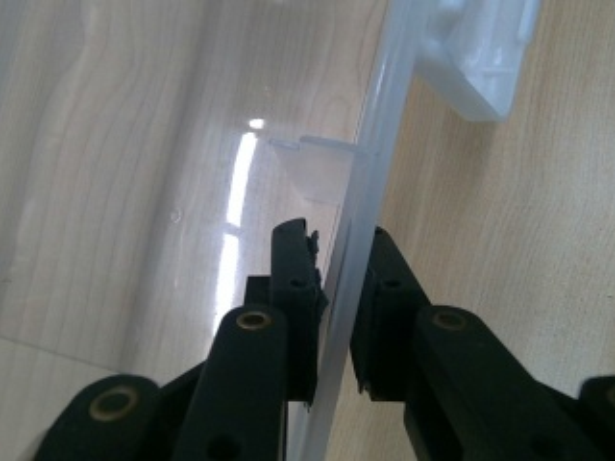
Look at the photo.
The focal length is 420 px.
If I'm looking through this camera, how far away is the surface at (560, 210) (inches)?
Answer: 7 inches
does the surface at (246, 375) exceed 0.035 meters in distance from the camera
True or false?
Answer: true
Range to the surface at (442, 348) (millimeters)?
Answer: 66 millimeters
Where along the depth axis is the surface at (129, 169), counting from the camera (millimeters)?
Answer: 180 millimeters
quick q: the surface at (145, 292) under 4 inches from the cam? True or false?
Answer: false
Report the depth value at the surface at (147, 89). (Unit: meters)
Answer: 0.18 meters
